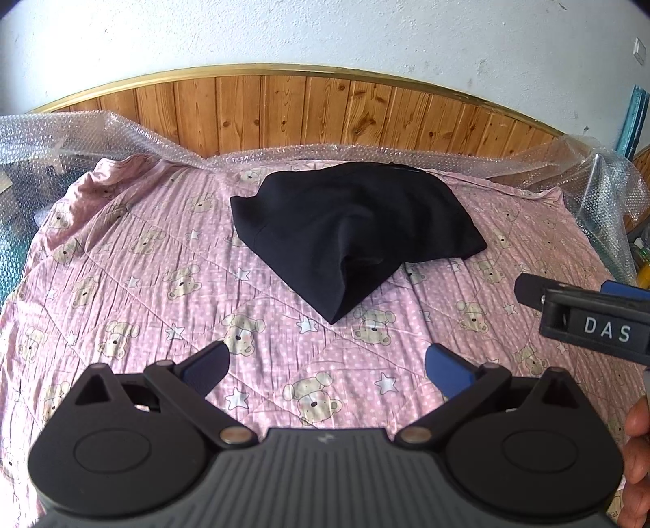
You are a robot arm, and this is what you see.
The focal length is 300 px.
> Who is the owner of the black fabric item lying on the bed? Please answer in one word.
Unknown
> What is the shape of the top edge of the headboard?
The top edge of the headboard is a gentle arch.
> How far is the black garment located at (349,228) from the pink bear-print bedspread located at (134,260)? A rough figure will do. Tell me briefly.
They're about 349 mm apart.
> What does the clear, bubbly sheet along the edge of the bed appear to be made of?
It appears to be made of transparent plastic.
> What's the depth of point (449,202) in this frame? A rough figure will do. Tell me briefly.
It's 502 mm away.
